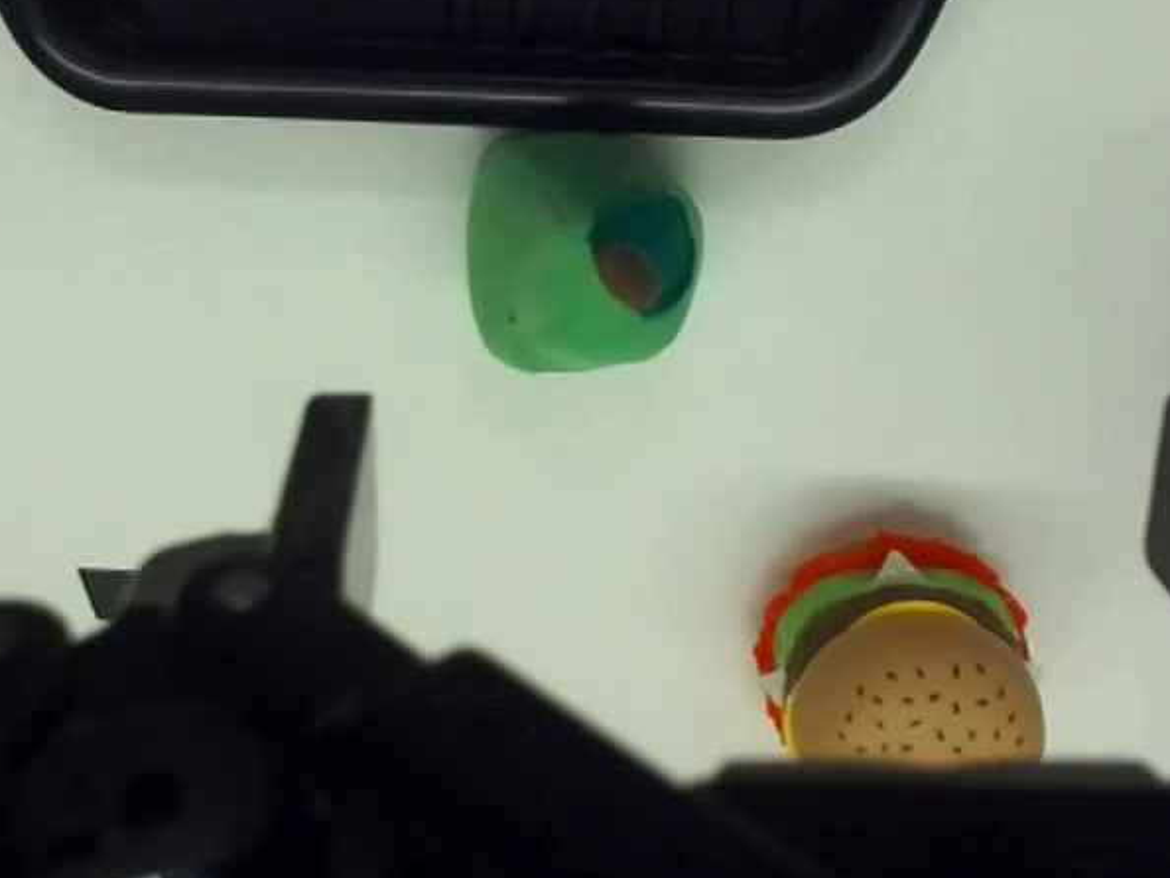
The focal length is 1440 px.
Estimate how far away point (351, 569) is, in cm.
12.9
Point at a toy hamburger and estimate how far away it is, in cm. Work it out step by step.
Position in the image: (889, 654)
Edges: (755, 649), (1025, 649)
Size in the image = 1025 - 755 = 270 px
Physical size ≈ 7.5 cm
Distance from the camera = focal length × physical size / size in the image = 1440 × 7.5 / 270 = 40.0 cm
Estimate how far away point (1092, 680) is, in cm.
43.2
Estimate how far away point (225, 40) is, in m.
0.402
